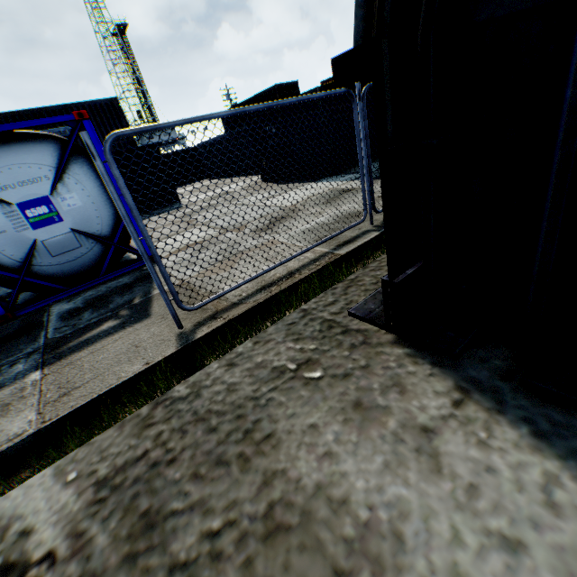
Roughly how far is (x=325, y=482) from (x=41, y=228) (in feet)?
21.6

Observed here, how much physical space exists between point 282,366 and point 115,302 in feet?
13.8

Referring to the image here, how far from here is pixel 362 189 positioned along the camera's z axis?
4965 mm

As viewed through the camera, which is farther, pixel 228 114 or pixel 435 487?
pixel 228 114

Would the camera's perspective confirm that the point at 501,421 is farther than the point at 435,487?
Yes

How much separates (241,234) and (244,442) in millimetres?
5865

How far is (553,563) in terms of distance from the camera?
0.86 meters

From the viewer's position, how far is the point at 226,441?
1.47m

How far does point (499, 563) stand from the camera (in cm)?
88

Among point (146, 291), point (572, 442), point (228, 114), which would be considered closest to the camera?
point (572, 442)

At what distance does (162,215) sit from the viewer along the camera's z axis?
12.7m

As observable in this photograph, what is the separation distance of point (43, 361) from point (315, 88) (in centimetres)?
1099

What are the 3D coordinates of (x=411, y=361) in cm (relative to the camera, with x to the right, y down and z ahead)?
(70, 42, 165)

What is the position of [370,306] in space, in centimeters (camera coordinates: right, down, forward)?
(61, 14, 213)

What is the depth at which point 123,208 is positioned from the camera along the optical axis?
2.91m

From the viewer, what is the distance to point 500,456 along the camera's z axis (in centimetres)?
113

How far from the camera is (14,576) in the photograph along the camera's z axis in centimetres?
116

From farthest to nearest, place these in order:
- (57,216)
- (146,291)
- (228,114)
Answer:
(57,216), (146,291), (228,114)

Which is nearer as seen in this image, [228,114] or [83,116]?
[228,114]

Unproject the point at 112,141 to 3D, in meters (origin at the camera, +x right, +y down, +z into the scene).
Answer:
(-1.67, -1.39, 2.73)

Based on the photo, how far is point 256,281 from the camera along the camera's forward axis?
170 inches

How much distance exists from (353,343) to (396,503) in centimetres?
93

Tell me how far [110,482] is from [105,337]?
9.63 ft
